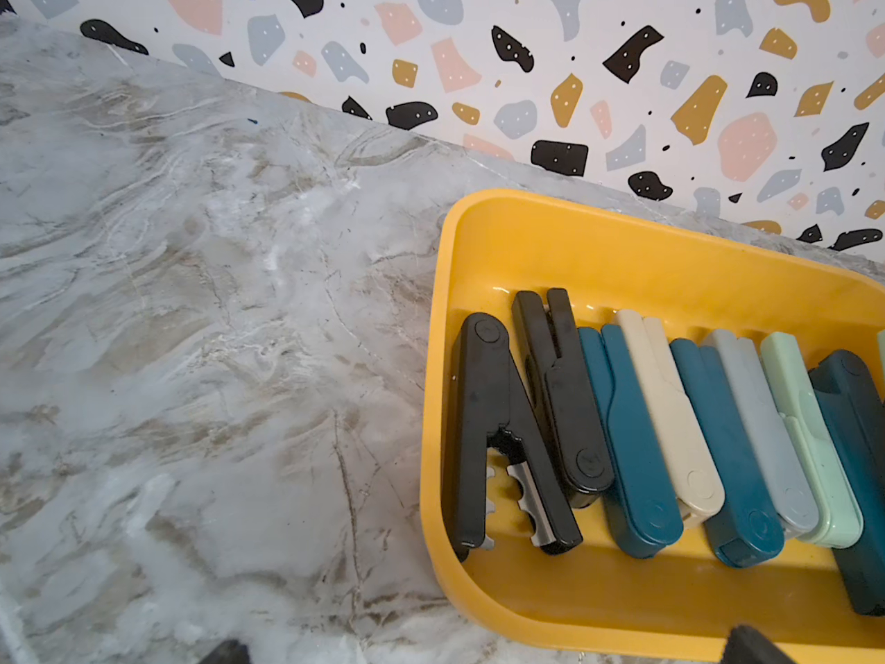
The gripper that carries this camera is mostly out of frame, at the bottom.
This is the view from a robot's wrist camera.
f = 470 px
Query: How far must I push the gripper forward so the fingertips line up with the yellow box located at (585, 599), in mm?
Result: 108 mm.
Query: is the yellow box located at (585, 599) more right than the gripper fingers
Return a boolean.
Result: True
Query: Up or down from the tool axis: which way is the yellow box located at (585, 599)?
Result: Down.
